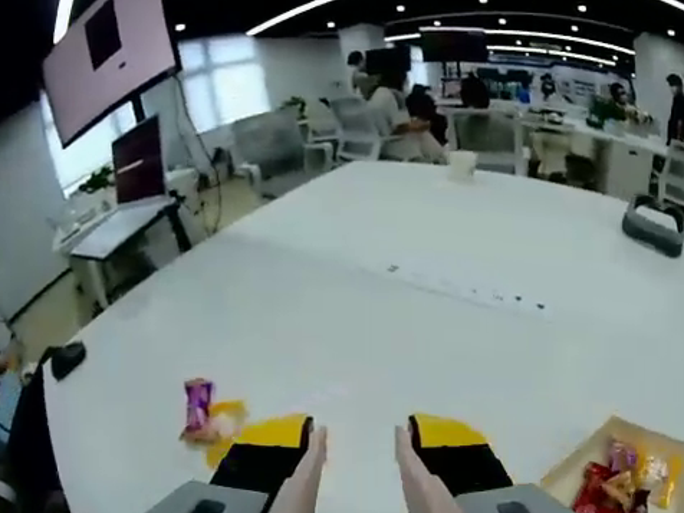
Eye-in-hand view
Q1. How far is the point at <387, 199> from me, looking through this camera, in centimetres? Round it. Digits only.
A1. 74

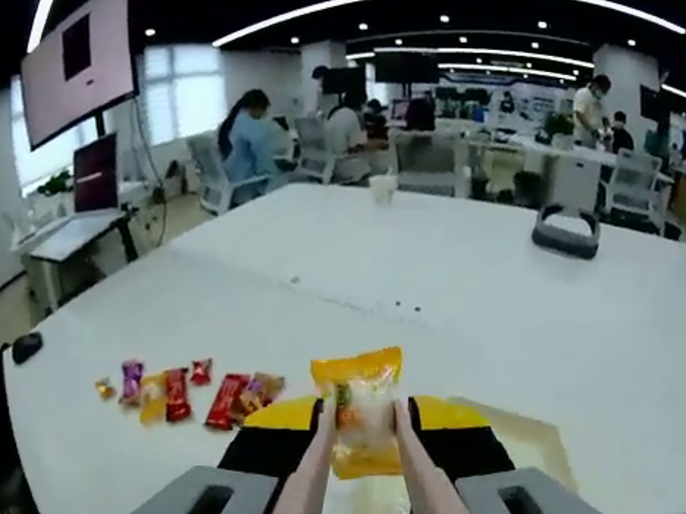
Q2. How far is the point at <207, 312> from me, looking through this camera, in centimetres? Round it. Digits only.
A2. 50

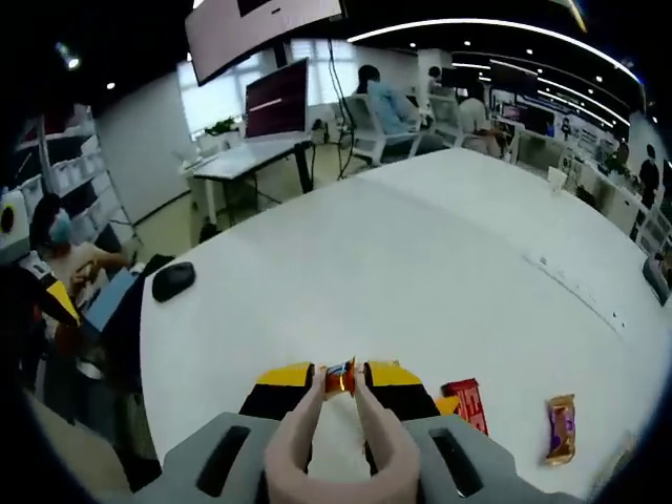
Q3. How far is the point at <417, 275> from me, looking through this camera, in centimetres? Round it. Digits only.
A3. 28

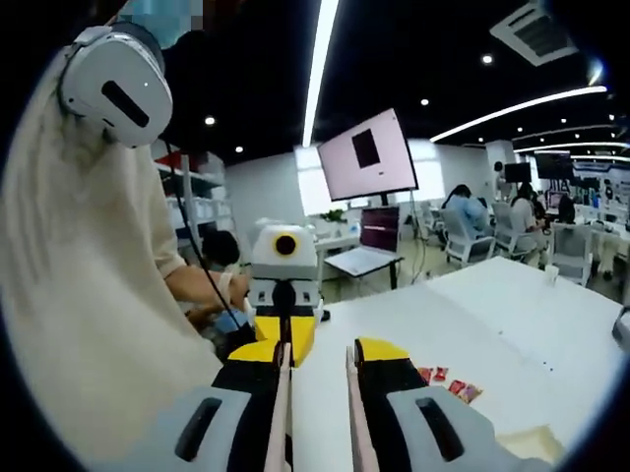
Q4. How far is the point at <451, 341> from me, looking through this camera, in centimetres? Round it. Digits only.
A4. 45

